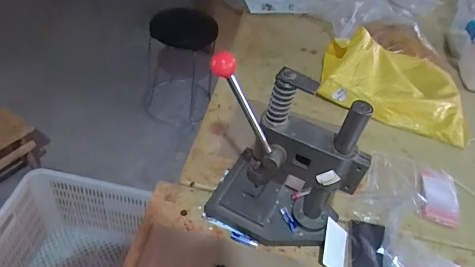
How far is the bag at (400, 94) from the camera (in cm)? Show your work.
Edges: (323, 54), (463, 111)
True size ≈ 39.3 cm
Size in the image = √((463 − 323)² + (111 − 54)²) = 151 px
Focal length ≈ 380 px
Depth = focal length × true size ÷ size in the image = 380 × 39.3 ÷ 151 = 98.9 cm
